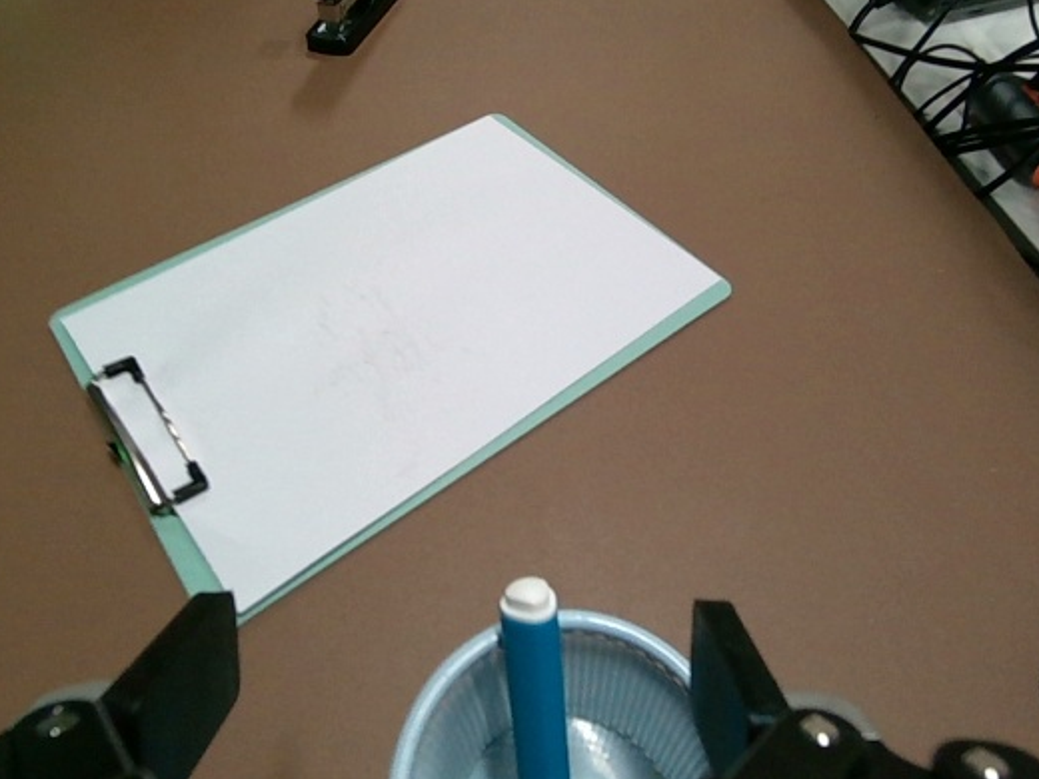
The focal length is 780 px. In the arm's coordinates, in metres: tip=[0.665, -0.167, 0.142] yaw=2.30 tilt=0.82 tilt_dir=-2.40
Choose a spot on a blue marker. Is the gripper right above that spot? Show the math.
Blue marker: at (532, 702)
Where the gripper would land: (490, 718)
Gap right in the picture ≈ 0.013 m
Gap up in the picture ≈ -0.004 m
Picture right, in the arm's axes = (cos(yaw), sin(yaw)) = (cos(2.30), sin(2.30)) = (-0.666, 0.746)
Picture up, in the arm's axes = (-sin(yaw), cos(yaw)) = (-0.746, -0.666)
Move = gap right × picture right + gap up × picture up = 0.013 × (-0.666, 0.746) + (-0.004) × (-0.746, -0.666) = (-0.006, 0.012) m
Target = tip + move = (0.665, -0.167) + (-0.006, 0.012) = (0.659, -0.155) m
Distance to move = √((-0.006)² + 0.012²) = 0.013 m
Lined up (within 0.02 m)? 0.013 < 0.02, so yes
